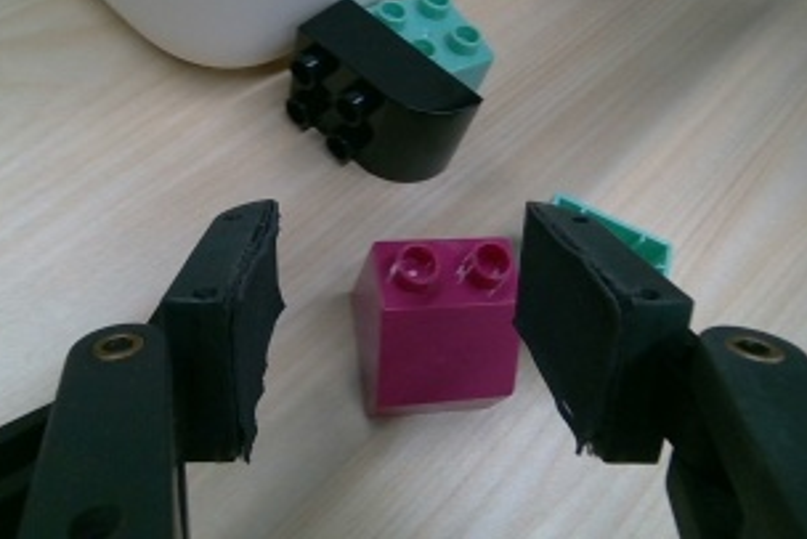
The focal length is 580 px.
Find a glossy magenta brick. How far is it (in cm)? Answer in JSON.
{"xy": [441, 325], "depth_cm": 12.0}
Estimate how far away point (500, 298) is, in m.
0.121
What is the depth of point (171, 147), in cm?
16.0
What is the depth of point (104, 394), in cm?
6.0
